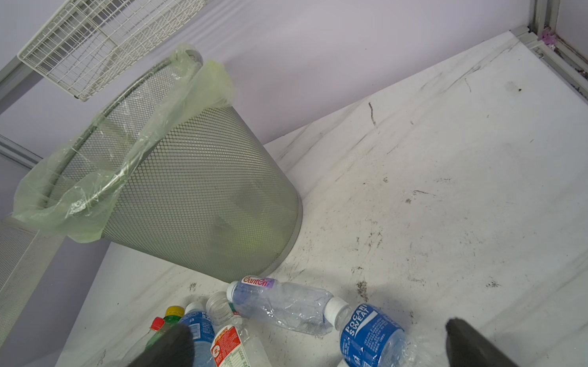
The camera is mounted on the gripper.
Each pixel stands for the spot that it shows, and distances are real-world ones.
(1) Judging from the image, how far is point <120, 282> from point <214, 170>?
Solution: 0.570 meters
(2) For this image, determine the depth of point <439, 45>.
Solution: 0.506 meters
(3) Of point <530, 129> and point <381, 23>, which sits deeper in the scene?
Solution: Point <381, 23>
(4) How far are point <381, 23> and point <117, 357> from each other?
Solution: 0.801 meters
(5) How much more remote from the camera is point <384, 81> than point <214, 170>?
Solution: 0.244 meters
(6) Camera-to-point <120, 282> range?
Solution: 0.710 meters
